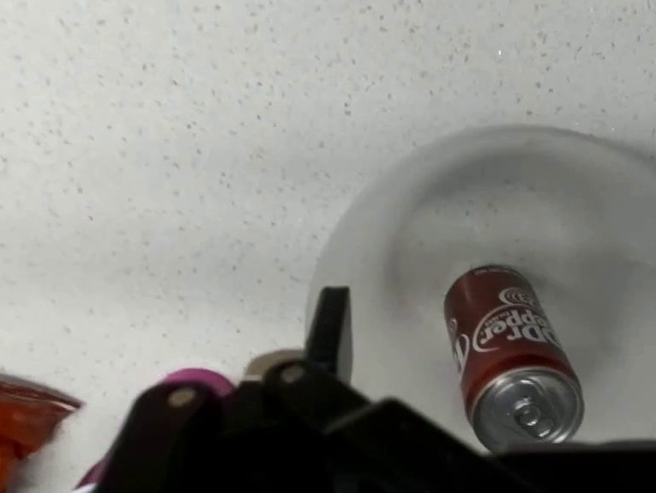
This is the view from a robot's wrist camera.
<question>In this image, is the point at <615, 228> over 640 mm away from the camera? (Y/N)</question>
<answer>N</answer>
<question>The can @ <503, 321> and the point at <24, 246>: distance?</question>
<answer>My estimate is 276 mm.</answer>
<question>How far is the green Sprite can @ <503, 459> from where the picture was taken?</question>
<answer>This image doesn't seem to have a green Sprite can in it.</answer>
